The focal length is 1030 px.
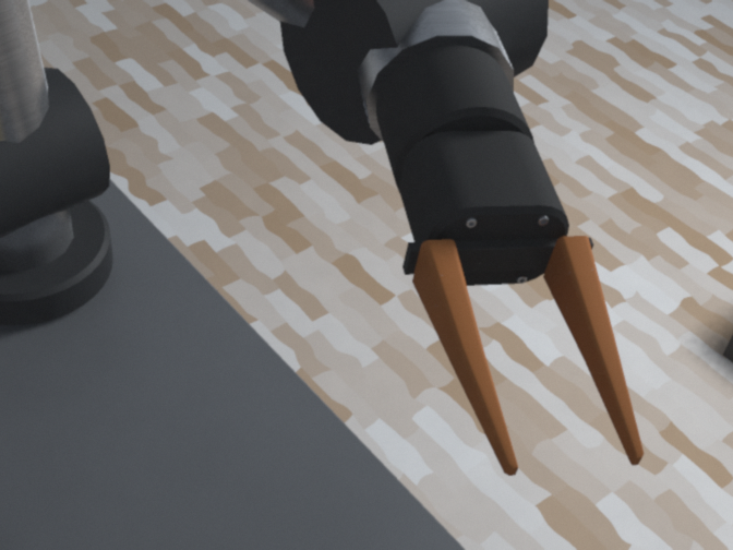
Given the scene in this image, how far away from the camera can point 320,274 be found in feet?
6.628

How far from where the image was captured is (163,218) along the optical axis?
82.47 inches

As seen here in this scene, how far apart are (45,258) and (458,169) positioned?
0.448 meters

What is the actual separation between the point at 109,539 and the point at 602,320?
0.397 metres

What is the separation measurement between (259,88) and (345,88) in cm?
192.2

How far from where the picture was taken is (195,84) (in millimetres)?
2439

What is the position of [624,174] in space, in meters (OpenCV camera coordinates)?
(0.586, -0.229, 2.338)

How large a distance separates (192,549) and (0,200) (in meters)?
0.279

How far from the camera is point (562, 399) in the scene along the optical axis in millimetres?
1847

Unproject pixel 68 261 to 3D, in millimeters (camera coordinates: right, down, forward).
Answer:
(-236, -11, 815)

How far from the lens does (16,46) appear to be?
2.285ft

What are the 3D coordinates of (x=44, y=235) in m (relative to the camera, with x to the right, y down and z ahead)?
(-0.248, -0.031, 0.791)

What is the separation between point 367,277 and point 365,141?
144.9 centimetres

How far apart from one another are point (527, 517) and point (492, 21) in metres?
1.240

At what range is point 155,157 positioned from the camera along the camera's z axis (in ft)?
7.322

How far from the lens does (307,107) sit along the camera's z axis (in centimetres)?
241.2

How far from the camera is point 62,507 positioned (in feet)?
2.289

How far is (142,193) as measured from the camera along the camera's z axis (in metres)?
2.144
